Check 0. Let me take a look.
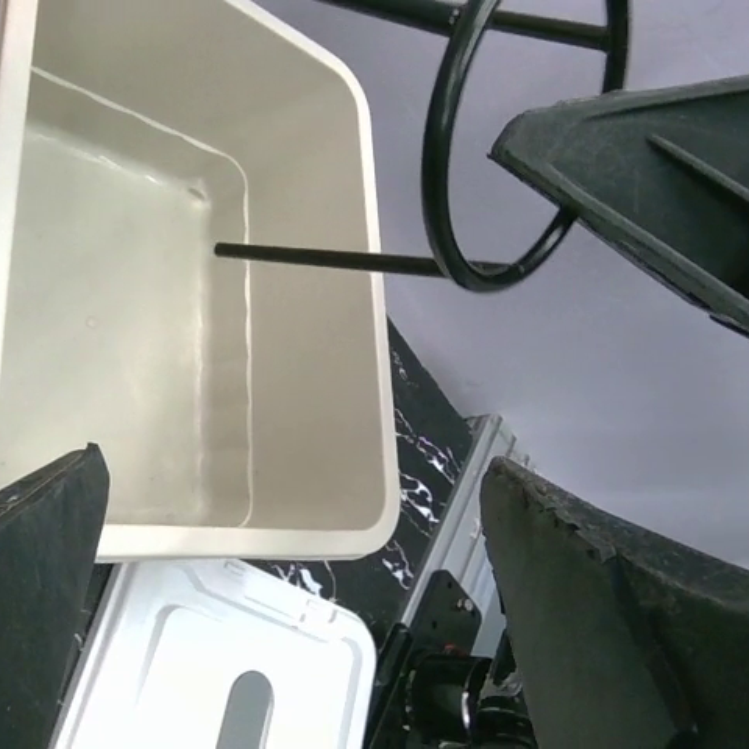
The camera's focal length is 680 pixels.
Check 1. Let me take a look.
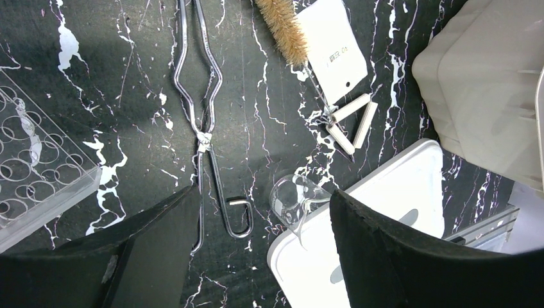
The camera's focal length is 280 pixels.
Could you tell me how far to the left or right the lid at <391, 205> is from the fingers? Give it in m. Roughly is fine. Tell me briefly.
My estimate is 0.18 m right.
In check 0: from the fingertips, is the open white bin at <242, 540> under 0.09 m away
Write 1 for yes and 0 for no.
0
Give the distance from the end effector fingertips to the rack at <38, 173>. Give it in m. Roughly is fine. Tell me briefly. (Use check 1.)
0.17 m.
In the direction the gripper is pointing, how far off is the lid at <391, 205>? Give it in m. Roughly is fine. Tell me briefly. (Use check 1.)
0.11 m forward.
